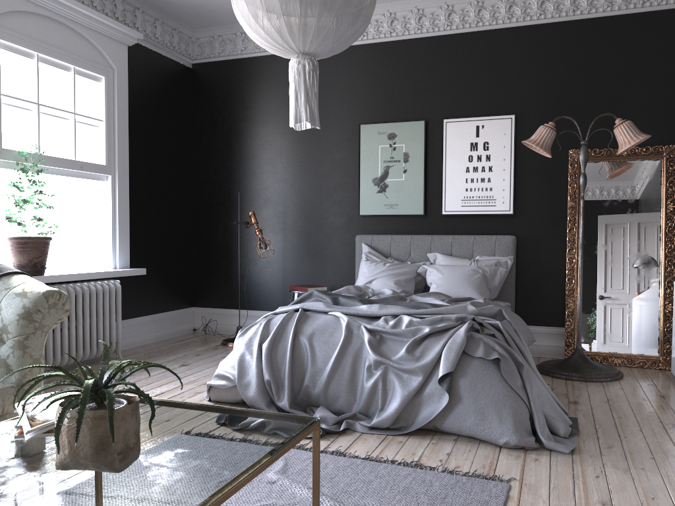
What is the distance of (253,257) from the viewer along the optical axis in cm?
744

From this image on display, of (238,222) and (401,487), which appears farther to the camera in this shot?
(238,222)

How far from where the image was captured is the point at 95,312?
220 inches

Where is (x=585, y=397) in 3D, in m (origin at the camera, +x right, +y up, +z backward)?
(1.97, -1.06, -4.66)

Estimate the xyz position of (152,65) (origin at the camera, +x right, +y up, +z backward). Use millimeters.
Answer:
(-2183, 2352, -6899)

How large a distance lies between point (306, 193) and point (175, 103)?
79.5 inches

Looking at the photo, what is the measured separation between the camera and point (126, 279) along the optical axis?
21.5ft

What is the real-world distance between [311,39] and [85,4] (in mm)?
3994

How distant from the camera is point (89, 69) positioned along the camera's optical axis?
5.83 m

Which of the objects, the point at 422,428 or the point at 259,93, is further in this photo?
the point at 259,93

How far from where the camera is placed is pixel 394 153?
6.70m

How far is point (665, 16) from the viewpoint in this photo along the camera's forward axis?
18.8ft

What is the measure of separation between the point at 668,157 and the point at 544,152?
1235mm

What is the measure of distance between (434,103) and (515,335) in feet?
11.0

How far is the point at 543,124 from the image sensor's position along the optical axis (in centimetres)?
617

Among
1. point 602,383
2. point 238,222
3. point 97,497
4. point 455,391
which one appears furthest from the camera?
point 238,222

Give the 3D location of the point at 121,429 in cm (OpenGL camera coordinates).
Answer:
(-63, -48, -170)

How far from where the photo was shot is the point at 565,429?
3.75 m

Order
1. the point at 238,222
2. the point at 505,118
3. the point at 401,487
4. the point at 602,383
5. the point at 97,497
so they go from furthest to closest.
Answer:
the point at 238,222
the point at 505,118
the point at 602,383
the point at 401,487
the point at 97,497

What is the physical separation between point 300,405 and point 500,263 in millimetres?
3019

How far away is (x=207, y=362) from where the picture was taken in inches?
232

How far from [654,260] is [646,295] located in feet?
1.16

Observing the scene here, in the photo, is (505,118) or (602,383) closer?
(602,383)
